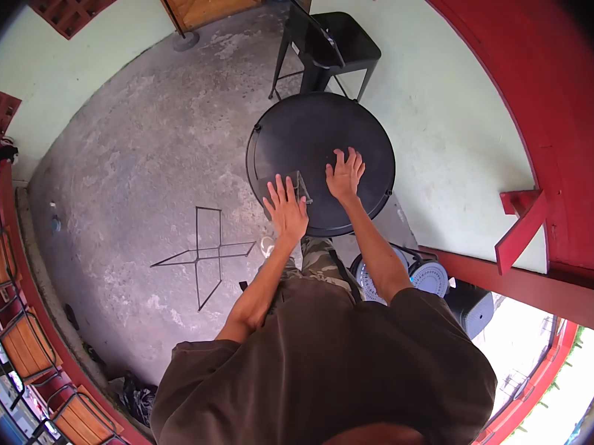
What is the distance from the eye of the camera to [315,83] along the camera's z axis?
0.759 m

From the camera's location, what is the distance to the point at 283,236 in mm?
539

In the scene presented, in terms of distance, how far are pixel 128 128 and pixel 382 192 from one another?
169.7cm

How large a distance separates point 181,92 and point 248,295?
1.548 meters

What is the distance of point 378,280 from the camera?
0.386 metres

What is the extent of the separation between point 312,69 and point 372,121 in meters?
0.291

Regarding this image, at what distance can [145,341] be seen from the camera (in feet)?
4.331

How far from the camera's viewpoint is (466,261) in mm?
1050

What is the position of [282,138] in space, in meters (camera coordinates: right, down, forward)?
(-0.042, -0.241, 0.625)

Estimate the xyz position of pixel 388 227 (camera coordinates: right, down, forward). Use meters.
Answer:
(0.625, 0.028, 1.485)

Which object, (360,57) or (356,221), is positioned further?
(360,57)

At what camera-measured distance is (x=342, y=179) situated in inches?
21.98

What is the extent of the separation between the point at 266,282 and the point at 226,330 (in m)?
0.137

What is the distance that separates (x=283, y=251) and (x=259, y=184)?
9.11 inches

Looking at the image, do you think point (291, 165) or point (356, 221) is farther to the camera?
point (291, 165)

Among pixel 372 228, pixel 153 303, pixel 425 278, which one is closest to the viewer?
pixel 372 228

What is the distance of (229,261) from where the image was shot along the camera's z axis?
4.427ft

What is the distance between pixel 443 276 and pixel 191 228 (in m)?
1.491

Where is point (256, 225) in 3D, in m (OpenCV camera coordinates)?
(-0.246, 0.018, 1.383)

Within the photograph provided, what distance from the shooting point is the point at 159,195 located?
1.300 m

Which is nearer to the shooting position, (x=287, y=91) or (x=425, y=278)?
(x=425, y=278)

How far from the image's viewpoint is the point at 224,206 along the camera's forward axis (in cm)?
135.0

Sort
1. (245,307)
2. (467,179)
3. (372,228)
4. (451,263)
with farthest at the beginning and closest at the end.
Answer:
(451,263) > (467,179) > (372,228) > (245,307)
